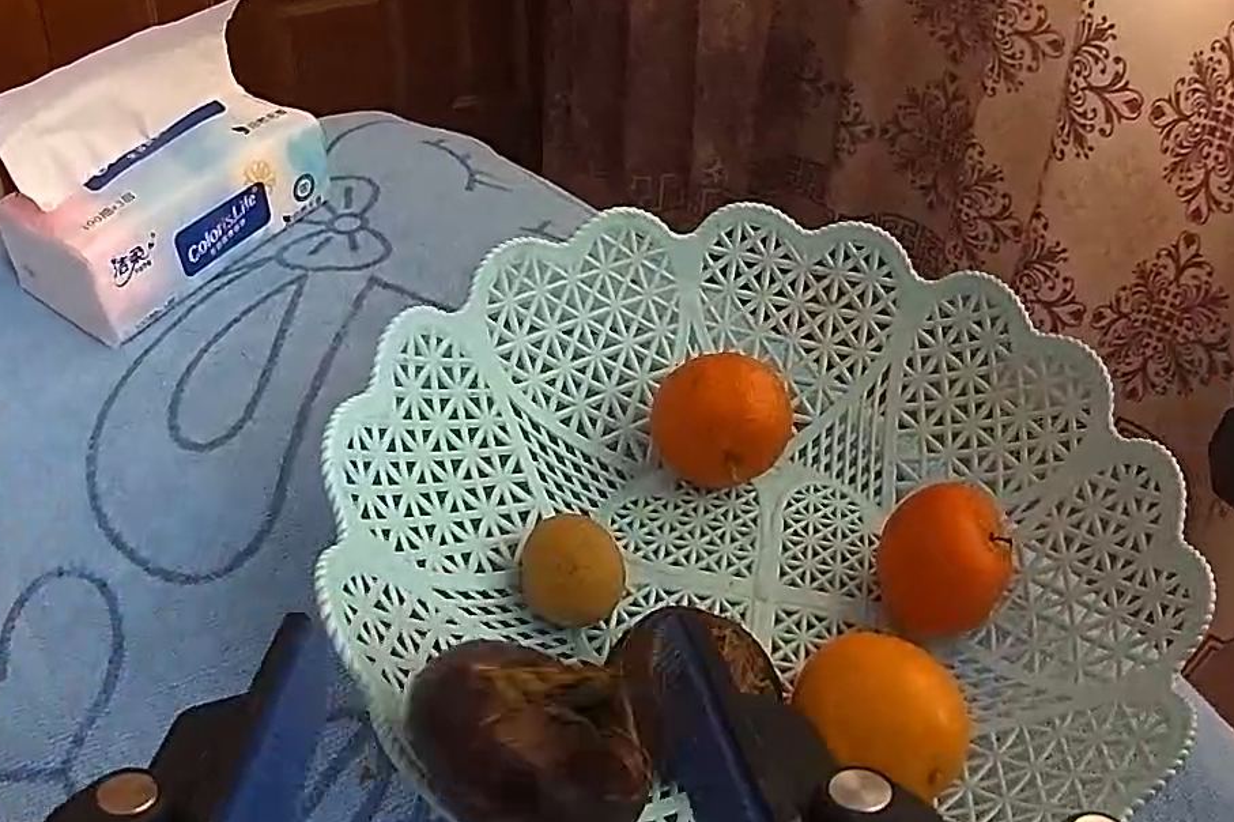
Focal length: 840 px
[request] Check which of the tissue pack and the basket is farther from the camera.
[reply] The tissue pack is the more distant one.
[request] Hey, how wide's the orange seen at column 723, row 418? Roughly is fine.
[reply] 4 cm
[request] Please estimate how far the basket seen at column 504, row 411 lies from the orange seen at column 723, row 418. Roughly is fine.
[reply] That's roughly 6 cm.
